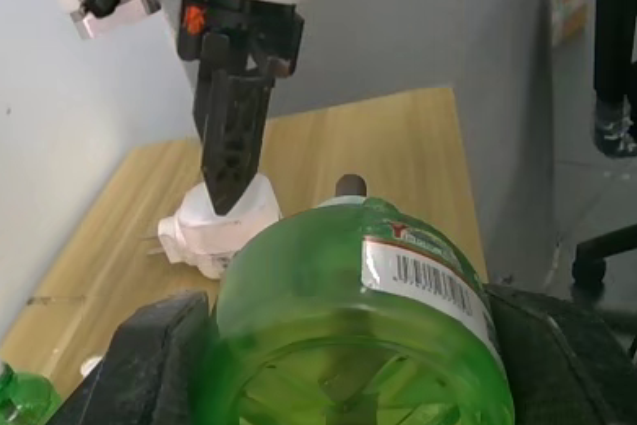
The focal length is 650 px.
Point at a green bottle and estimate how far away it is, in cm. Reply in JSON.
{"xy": [351, 404], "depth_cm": 8.7}
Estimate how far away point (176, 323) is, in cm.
8.8
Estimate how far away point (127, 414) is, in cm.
6.8
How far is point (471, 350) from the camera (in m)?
0.081
